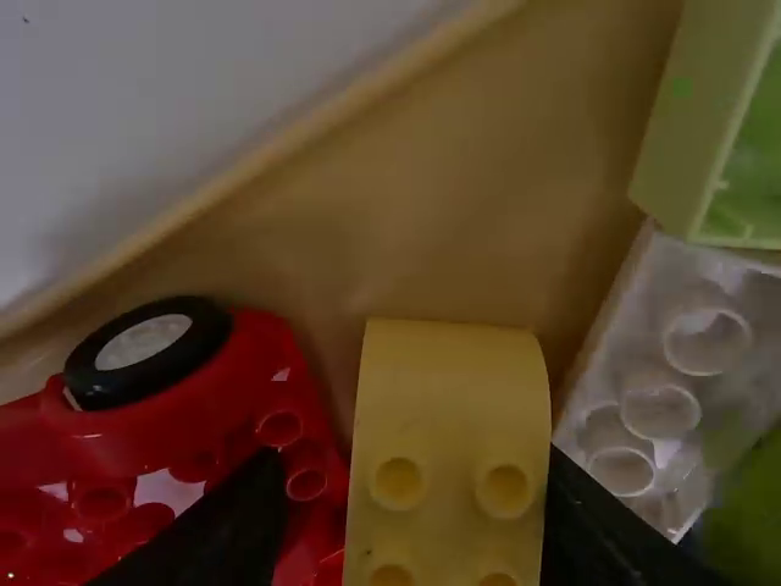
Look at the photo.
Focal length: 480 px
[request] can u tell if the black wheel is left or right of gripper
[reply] left
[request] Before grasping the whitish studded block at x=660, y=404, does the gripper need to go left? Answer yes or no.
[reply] no
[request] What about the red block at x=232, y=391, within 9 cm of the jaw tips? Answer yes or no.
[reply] yes
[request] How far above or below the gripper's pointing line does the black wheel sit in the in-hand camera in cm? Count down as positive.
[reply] -3
